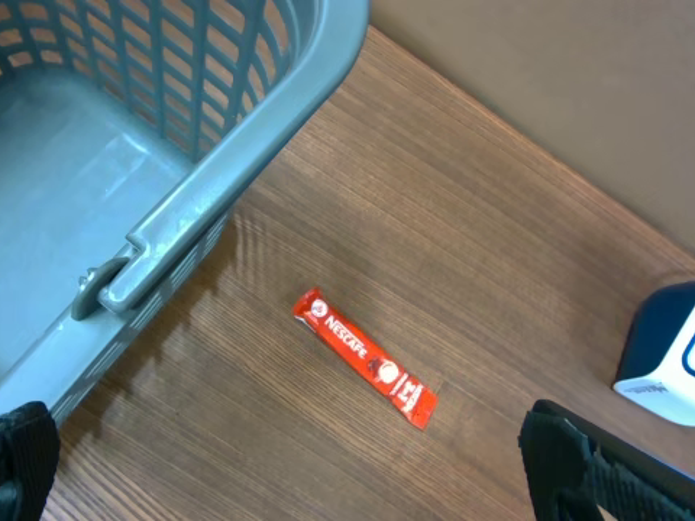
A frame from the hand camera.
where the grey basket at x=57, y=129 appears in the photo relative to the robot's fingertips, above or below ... above
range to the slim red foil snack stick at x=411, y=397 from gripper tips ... 0.350 m
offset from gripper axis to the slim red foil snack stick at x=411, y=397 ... right 0.106 m, then down 0.219 m
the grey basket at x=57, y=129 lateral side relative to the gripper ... left
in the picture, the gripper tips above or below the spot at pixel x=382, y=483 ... above
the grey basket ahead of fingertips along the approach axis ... 0.342 m
